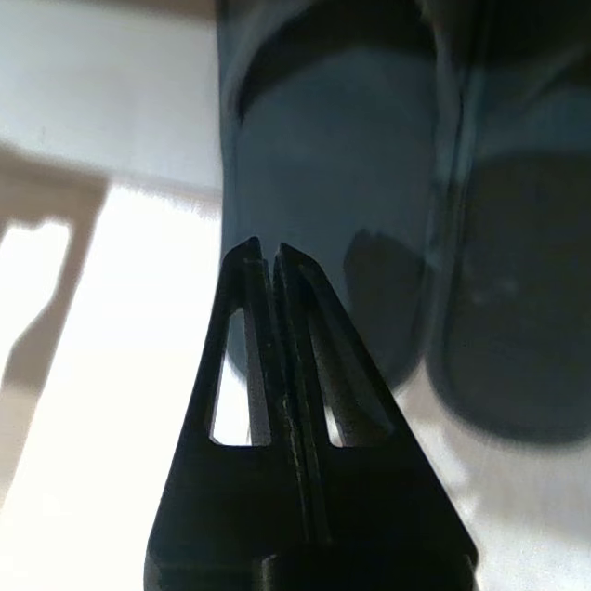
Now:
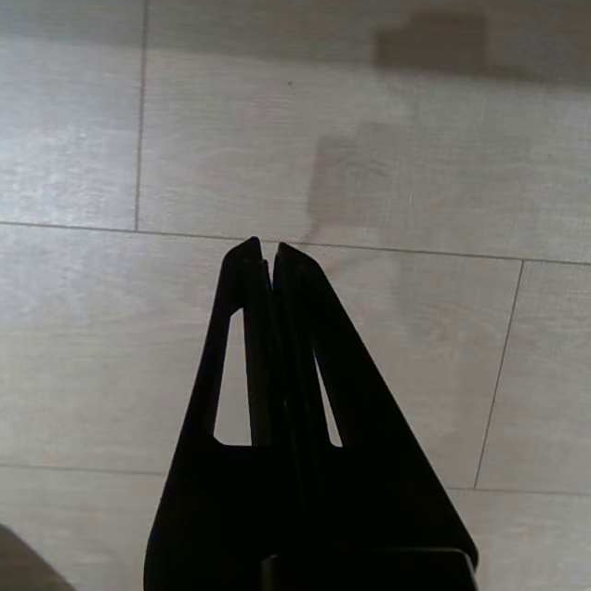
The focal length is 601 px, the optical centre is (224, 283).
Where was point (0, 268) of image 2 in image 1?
out of view
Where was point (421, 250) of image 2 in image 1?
out of view
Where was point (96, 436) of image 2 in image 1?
out of view
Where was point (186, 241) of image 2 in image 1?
out of view
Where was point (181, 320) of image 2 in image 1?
out of view
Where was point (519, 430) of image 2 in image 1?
out of view
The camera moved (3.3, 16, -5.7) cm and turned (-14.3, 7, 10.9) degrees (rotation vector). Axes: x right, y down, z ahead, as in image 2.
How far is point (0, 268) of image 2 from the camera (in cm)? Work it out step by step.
In image 1: out of view, so can't triangulate
Depth by eye ≈ 43.3 cm
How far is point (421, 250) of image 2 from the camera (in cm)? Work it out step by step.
In image 1: out of view, so can't triangulate
Depth by eye ≈ 43.6 cm
